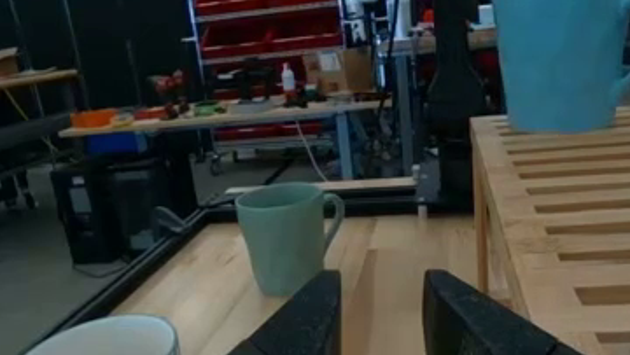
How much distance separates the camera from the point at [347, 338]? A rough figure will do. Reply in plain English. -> Measured from the camera, the point at [347, 338] is 48 centimetres away.
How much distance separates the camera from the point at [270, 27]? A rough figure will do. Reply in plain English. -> Measured from the camera, the point at [270, 27] is 389 centimetres away.
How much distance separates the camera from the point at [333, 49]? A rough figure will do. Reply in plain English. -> Measured from the camera, the point at [333, 49] is 293 centimetres away.
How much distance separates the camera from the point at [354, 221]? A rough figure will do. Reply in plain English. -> Measured from the camera, the point at [354, 221] is 76 centimetres away.
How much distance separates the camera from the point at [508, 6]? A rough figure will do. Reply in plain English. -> Measured from the camera, the point at [508, 6] is 38 centimetres away.
